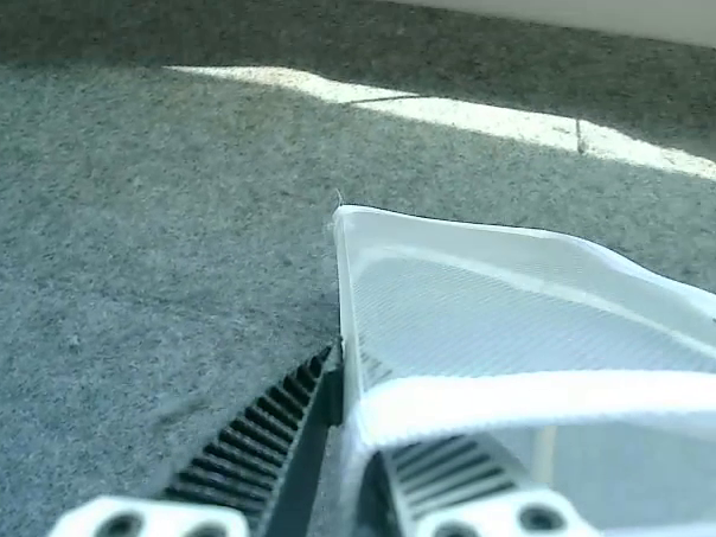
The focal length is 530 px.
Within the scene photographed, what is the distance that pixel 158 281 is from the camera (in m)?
0.320

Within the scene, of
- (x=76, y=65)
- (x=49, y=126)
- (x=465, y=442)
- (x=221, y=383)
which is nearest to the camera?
(x=465, y=442)

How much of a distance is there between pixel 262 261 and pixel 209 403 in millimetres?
90

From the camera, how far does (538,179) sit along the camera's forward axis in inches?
14.26

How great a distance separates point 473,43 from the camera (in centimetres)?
42.6

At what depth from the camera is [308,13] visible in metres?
0.438

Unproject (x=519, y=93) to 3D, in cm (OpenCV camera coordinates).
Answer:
(12.0, -13.0, 40.1)

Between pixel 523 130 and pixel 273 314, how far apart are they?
0.722ft

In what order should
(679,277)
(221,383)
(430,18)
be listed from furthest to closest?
(430,18) → (679,277) → (221,383)

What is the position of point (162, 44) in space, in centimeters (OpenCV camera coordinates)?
(-15.1, -17.3, 41.9)

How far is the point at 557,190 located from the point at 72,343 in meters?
0.312

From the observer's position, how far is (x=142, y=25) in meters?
0.429

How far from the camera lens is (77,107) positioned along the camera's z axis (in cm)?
38.6

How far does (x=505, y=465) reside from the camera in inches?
3.39

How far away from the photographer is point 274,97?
0.394 metres

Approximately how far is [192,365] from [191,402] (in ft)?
0.067

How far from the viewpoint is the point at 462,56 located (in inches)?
16.48

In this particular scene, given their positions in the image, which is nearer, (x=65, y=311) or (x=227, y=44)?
(x=65, y=311)

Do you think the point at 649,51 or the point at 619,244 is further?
the point at 649,51

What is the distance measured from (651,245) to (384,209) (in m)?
0.169

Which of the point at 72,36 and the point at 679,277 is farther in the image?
the point at 72,36

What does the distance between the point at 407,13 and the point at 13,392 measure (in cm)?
38.6

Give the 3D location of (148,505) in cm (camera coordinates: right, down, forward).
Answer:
(-3.0, 3.3, 7.6)
